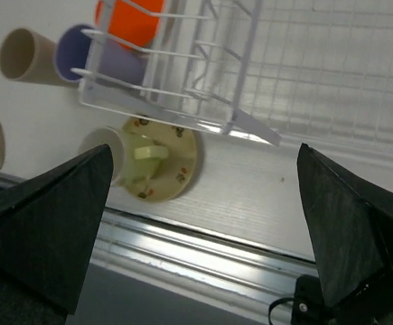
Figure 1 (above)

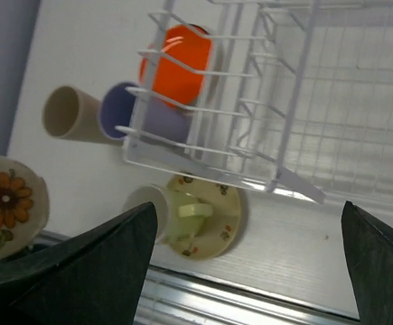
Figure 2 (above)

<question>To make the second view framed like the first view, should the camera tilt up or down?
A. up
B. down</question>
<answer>B</answer>
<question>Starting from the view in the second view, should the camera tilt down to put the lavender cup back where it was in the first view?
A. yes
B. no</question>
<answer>A</answer>
